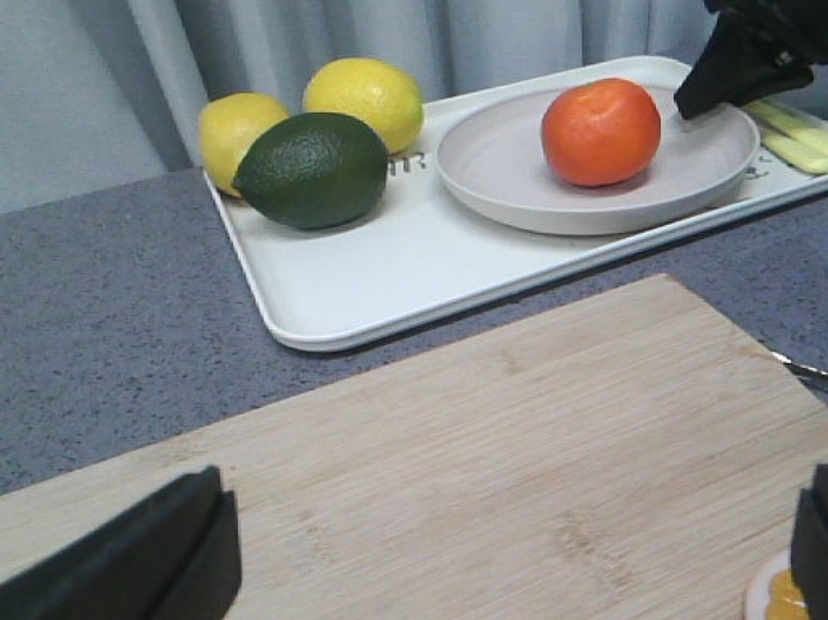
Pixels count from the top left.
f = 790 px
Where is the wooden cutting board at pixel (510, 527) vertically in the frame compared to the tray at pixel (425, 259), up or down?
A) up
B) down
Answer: B
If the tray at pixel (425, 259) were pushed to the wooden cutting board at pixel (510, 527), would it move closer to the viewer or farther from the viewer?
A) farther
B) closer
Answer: B
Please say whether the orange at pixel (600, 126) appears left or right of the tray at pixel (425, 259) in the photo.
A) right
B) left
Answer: A
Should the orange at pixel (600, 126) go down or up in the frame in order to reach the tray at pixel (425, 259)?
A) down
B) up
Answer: A
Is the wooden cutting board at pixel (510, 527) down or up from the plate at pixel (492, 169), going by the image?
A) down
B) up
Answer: A
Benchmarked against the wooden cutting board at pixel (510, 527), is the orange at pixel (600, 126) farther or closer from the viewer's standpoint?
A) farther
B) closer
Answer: A
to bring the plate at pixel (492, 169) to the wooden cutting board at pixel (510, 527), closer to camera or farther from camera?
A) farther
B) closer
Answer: B
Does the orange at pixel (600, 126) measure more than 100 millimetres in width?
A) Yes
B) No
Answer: B
